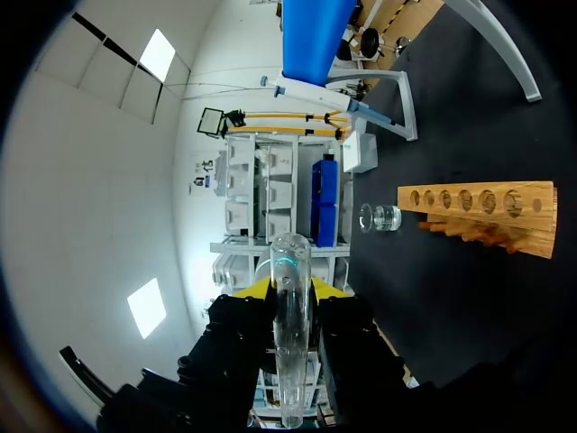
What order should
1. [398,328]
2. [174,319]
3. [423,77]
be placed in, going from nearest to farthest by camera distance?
[423,77], [398,328], [174,319]

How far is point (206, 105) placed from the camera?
2.198 meters

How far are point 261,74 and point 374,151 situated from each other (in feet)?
8.290

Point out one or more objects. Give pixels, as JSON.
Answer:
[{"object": "small beaker", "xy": [380, 218]}, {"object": "test tube", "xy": [290, 361]}]

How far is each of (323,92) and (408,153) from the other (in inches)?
8.98

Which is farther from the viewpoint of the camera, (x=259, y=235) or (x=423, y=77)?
(x=259, y=235)

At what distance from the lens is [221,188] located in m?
2.308

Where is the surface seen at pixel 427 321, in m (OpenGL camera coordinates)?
(0.247, -0.203, -0.236)

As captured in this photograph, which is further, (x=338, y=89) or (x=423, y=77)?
(x=338, y=89)

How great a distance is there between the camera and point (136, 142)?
1.427 metres

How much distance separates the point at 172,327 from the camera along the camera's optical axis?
2.009 metres

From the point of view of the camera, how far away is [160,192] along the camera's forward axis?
2.011 metres

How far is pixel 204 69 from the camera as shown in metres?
2.132

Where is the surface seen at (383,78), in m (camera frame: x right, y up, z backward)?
(0.193, 0.280, -0.296)

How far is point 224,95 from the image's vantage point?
86.19 inches

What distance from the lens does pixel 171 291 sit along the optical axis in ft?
7.141

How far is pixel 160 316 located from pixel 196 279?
0.849 metres

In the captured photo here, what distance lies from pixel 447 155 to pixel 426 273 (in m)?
0.211
